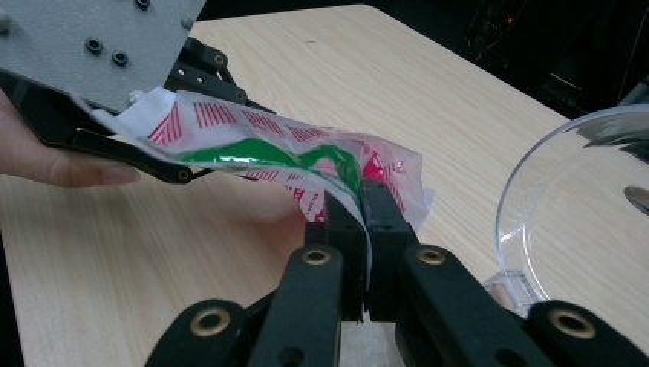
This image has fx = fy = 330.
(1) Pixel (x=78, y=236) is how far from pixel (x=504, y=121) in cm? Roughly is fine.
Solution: About 46 cm
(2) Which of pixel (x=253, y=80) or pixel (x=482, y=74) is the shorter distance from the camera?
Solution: Pixel (x=253, y=80)
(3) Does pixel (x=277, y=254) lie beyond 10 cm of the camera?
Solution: Yes
